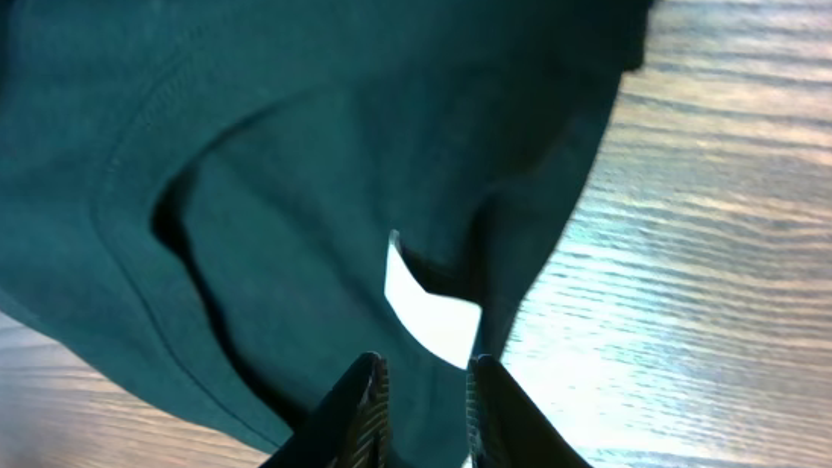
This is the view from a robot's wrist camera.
the move, not forward, that aims the claw at the garment @ 258,96?
(A) left by 6 cm, then down by 3 cm (B) right by 6 cm, then up by 3 cm (C) left by 6 cm, then up by 3 cm (D) right by 6 cm, then down by 3 cm
Answer:
C
Is the garment @ 258,96 beyond where the jaws end up after a 6 cm advance along their pointing direction?
(A) No (B) Yes
Answer:
B
